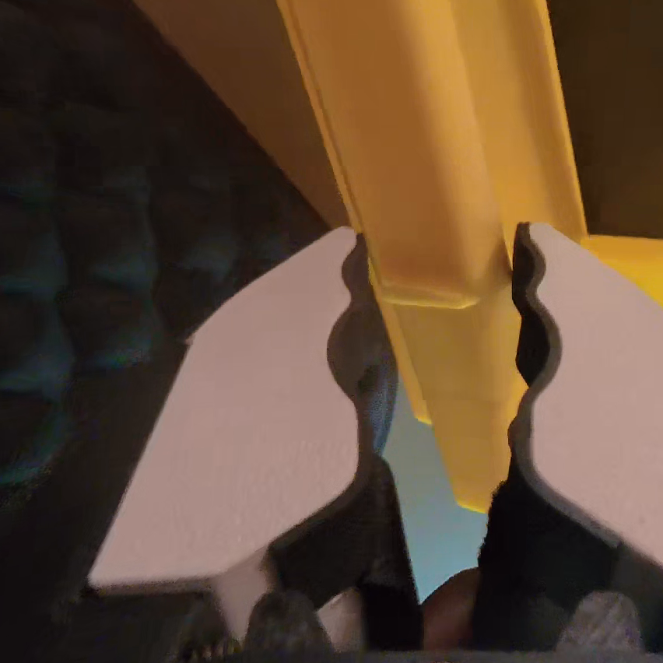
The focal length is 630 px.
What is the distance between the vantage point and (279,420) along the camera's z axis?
0.277ft

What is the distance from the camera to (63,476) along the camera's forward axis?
0.268 feet

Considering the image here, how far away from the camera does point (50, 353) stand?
0.387 ft

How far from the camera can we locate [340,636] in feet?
0.379

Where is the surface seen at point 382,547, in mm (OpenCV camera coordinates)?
(10, 37, 113)

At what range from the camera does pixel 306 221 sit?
6.09 inches

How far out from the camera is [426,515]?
220mm

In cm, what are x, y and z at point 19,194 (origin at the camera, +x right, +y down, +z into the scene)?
(-4.9, -2.3, 11.2)

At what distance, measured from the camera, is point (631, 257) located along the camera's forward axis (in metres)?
0.249

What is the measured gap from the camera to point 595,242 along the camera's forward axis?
26.4 centimetres

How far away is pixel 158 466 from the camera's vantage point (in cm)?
8.1
